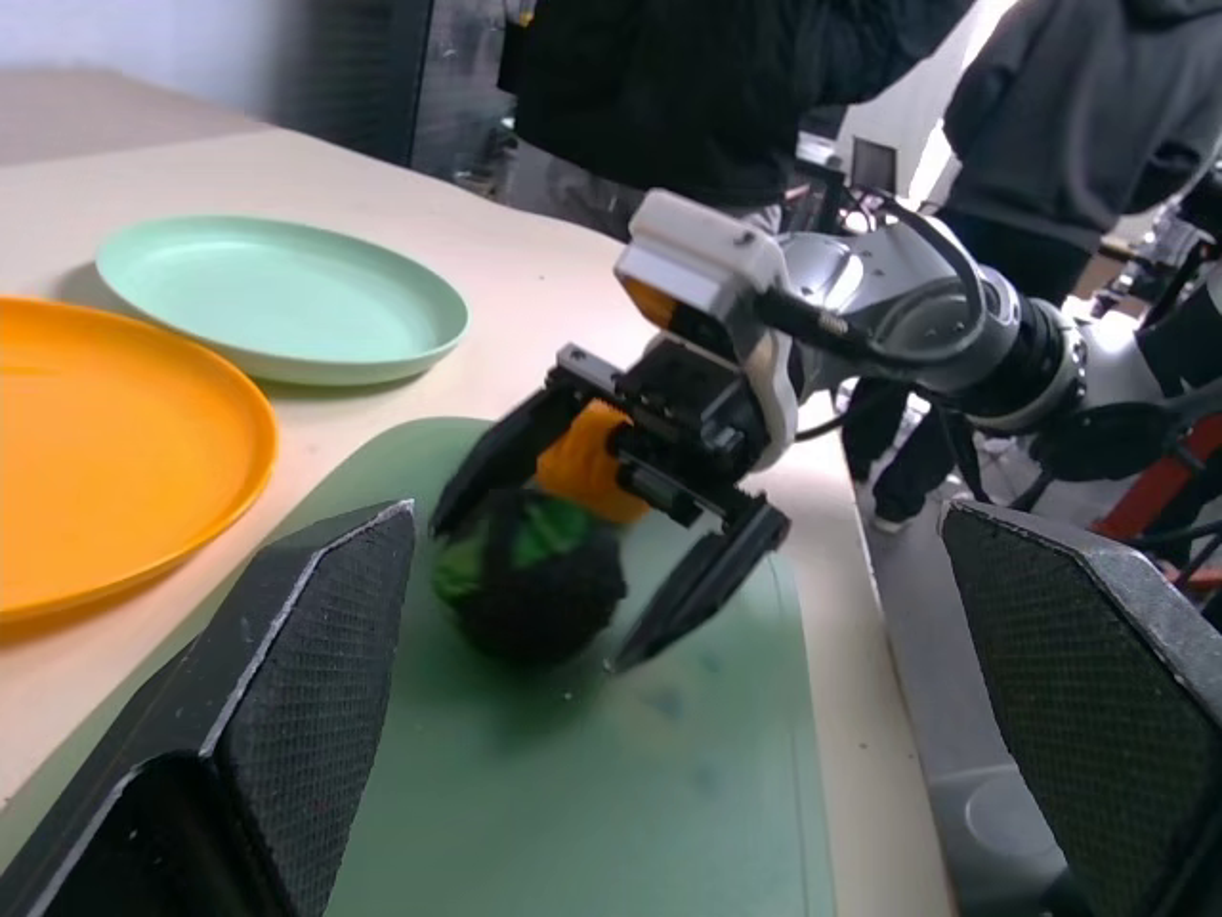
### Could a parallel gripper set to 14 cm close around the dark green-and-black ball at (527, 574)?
Yes.

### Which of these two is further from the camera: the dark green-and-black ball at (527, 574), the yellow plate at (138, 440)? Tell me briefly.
Farther: the yellow plate

